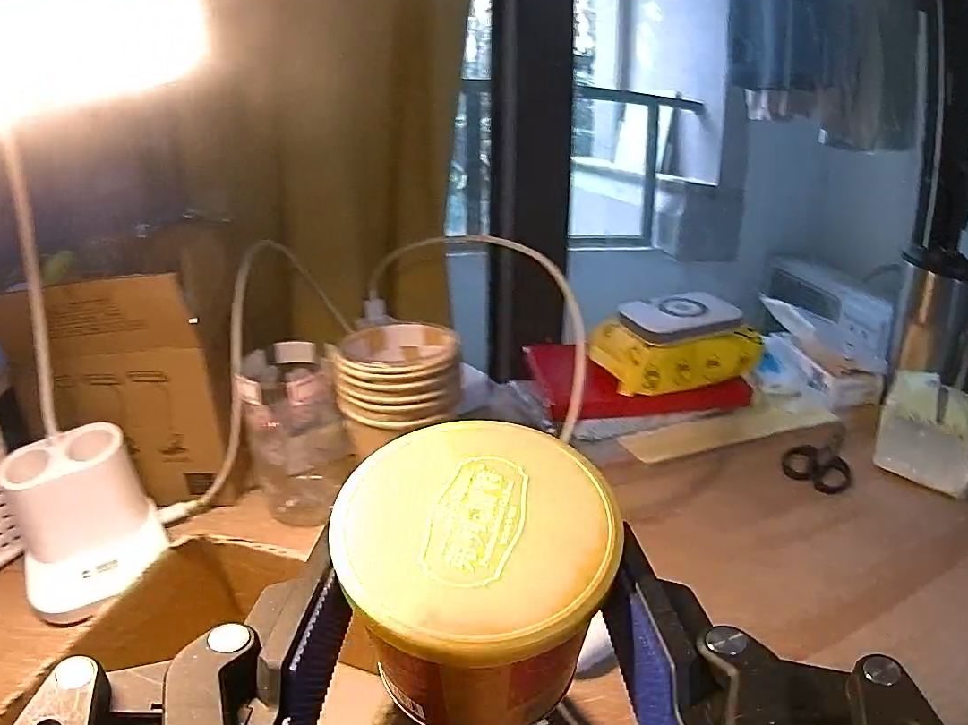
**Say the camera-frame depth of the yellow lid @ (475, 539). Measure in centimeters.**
9.9 cm.

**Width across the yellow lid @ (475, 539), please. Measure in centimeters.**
5.4 cm.

